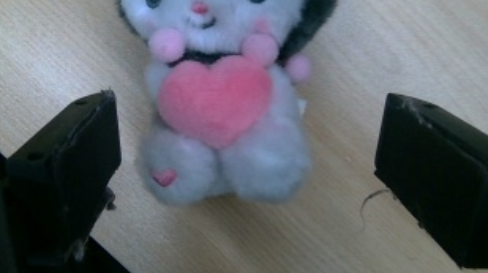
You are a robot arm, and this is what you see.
Would a sleeve tailored to the pink heart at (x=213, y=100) be too loose on the pink pom-pom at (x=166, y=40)?
yes
Answer true or false: the pink heart would be the shorter one if set beside the pink pom-pom.
false
Sharing only one half of the picture, left or right, which half would mostly show the pink pom-pom?
left
